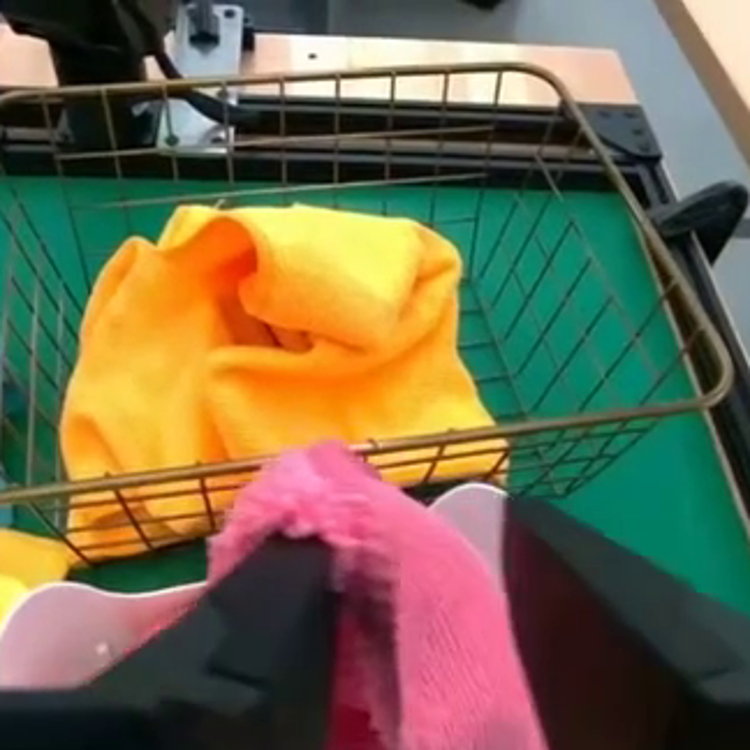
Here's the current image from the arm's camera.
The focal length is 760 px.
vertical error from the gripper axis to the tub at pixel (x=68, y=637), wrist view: down: 11 cm
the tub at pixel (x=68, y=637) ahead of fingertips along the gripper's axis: 13 cm
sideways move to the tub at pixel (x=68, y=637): left: 11 cm
